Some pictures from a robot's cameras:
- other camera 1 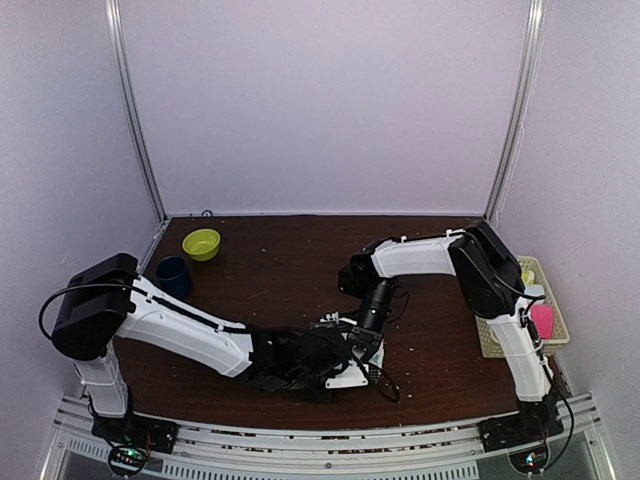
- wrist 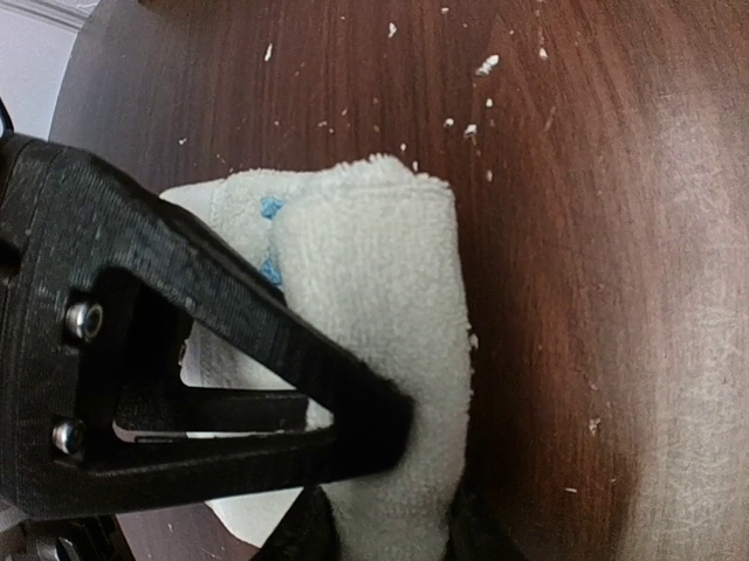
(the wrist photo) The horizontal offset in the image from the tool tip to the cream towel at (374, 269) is 0.3 cm left.
